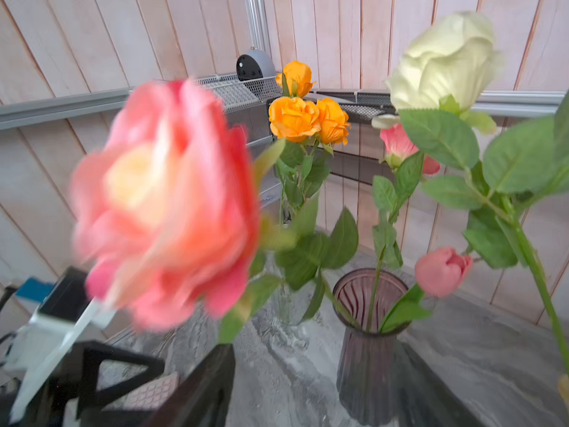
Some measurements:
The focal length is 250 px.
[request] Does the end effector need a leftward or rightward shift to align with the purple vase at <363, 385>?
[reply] right
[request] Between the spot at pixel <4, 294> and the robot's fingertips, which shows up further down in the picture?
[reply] the robot's fingertips
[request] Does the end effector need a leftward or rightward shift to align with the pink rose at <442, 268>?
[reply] right
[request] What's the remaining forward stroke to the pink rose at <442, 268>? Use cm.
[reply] 9.9
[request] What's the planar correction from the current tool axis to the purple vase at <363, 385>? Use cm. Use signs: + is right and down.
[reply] [6.7, 26.2]
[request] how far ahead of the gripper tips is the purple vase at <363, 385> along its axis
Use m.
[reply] 0.146
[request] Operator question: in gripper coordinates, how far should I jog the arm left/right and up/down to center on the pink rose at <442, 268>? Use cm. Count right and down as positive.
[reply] [10.2, 3.7]
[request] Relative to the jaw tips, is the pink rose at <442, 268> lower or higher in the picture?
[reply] higher
